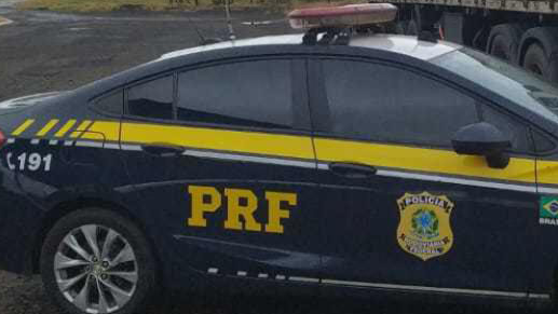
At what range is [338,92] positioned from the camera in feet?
16.5

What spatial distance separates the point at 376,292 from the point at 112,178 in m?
1.44

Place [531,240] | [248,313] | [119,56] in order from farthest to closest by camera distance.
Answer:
[119,56], [248,313], [531,240]

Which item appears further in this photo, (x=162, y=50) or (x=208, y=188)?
(x=162, y=50)

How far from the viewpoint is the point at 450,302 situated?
488cm

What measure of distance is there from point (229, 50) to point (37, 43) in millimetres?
25873

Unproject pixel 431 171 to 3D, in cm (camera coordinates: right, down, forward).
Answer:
(71, 7, 472)

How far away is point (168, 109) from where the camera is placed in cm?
530

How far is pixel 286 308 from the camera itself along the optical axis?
18.3 ft

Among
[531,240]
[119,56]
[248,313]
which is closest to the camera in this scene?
[531,240]

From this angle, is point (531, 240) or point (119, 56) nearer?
point (531, 240)

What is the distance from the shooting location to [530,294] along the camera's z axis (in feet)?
15.3

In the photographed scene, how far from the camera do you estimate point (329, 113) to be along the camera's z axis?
499 cm

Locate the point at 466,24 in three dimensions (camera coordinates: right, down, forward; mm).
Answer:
(2735, -1937, 14642)

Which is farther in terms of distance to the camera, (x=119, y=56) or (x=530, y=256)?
(x=119, y=56)

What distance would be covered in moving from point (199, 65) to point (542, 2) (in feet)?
21.6

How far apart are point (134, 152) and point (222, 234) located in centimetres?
61

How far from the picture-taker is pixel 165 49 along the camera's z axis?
83.0 ft

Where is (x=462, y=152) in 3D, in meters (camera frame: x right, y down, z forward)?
(0.83, -0.02, 4.59)

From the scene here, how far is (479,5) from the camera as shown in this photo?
43.8 ft

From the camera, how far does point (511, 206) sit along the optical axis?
460 centimetres

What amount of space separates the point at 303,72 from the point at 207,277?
44.5 inches

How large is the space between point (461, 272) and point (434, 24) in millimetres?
12770
